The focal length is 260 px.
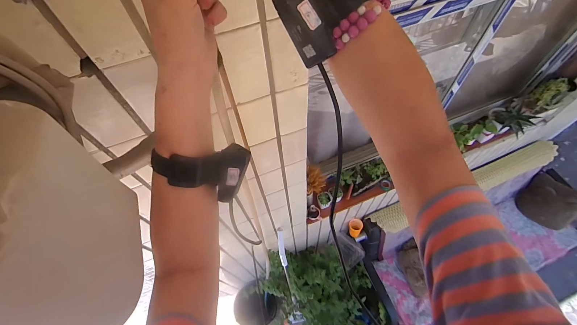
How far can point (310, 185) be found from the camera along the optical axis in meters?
1.071

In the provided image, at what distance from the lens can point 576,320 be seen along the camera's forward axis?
67.48 inches

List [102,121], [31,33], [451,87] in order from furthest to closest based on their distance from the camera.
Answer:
[451,87]
[102,121]
[31,33]

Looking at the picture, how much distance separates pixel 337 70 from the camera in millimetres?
276

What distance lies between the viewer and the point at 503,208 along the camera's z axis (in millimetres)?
1837

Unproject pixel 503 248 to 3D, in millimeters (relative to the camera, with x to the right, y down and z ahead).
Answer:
(177, 71, 210)

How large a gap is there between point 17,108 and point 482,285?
35.3 centimetres

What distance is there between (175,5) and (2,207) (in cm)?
19.6

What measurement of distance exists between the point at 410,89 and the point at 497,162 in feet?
6.059

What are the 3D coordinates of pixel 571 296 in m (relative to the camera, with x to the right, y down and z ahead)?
(1.961, 0.931, 1.769)

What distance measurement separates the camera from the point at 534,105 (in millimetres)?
1360

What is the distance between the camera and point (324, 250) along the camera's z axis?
1.558 metres

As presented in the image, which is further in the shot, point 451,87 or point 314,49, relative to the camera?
point 451,87

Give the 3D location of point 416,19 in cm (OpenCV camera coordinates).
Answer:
(37.8, -42.1, 75.3)

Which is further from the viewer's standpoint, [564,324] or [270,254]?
[270,254]

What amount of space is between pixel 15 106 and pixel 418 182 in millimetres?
321

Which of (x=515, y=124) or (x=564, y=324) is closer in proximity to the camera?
(x=564, y=324)

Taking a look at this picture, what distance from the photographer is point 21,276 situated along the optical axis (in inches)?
5.50

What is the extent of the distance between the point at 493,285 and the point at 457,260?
0.088ft

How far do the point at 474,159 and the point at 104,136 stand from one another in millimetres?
1816

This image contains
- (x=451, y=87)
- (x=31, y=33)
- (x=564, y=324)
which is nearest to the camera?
(x=564, y=324)

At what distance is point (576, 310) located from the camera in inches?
68.27

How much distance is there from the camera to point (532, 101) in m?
1.363
